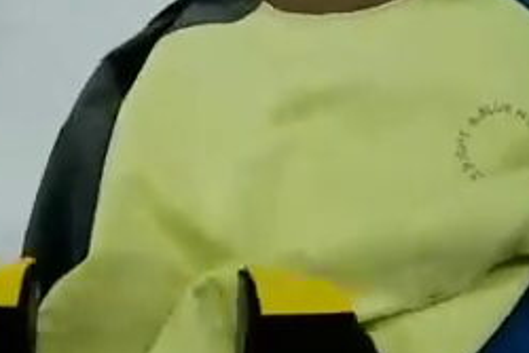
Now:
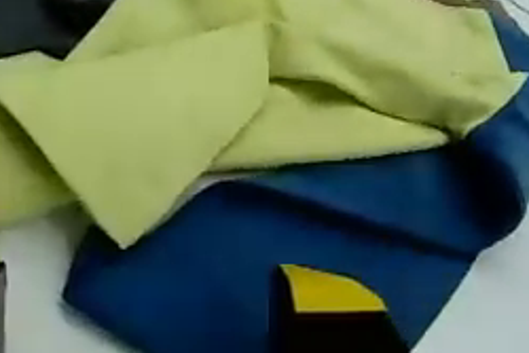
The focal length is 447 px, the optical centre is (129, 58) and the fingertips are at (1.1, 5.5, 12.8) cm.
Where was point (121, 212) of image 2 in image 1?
out of view
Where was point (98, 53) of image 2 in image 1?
out of view
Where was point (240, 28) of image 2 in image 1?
[174, 324]
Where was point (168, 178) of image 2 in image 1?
out of view
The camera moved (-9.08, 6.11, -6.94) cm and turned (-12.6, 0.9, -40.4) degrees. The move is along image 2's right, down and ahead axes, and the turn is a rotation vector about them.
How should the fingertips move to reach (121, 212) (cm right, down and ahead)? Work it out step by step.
Match in image 1: out of view, so can't triangulate
Depth by eye ≈ 14.3 cm
Right of the camera ≈ -0.3 cm
Down from the camera ≈ 5.1 cm
From the fingertips = (right, down, depth) − fingertips = (-0.3, 5.1, 14.3) − (1.1, 5.5, 12.8) = (-1.4, -0.4, 1.5) cm
Would closing now pinch that exact spot? no
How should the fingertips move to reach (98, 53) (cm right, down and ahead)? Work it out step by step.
Match in image 1: out of view, so can't triangulate
Depth by eye ≈ 17.3 cm
Right of the camera = (x − centre x) × depth / focal length = (98 − 129) × 17.3 / 447 = -1.2 cm
Down from the camera = (y − centre y) × depth / focal length = (53 − 58) × 17.3 / 447 = -0.2 cm
From the fingertips = (right, down, depth) − fingertips = (-1.2, -0.2, 17.3) − (1.1, 5.5, 12.8) = (-2.3, -5.7, 4.5) cm
Would closing now pinch that exact spot? no
